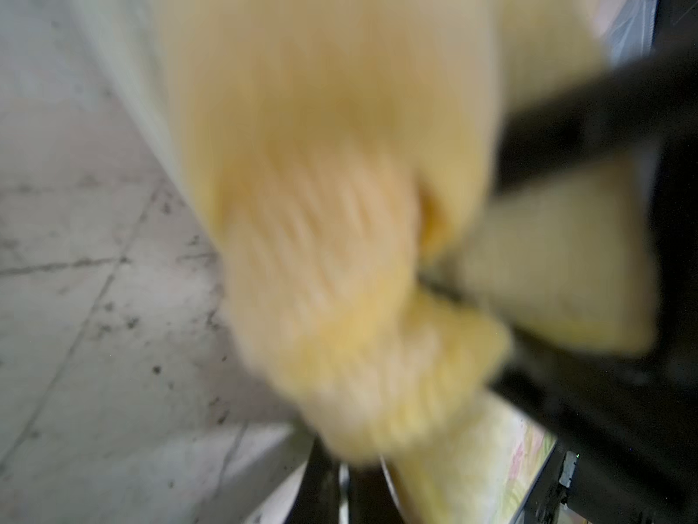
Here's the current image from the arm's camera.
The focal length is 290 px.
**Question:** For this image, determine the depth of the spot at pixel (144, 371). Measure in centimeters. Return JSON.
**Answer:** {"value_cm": 5.7}

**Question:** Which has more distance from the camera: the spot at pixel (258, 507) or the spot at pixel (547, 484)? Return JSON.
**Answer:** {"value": "spot at pixel (547, 484)"}

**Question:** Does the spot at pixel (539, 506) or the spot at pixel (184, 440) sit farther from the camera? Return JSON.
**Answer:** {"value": "spot at pixel (539, 506)"}

